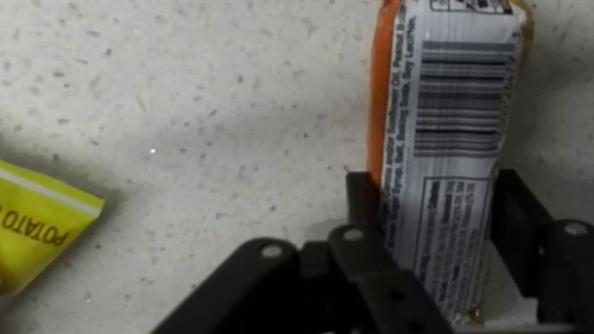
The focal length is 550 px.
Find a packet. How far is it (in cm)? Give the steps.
Location: (456, 26)
Edge pixels: (368, 139), (498, 149)
Size in the image = √((498 - 368)² + (149 - 139)²) = 130 px
True size ≈ 3.6 cm
Distance = focal length × true size / size in the image = 550 × 3.6 / 130 = 15.2 cm
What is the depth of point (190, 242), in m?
0.198
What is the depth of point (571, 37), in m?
0.178
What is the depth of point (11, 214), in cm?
16.6
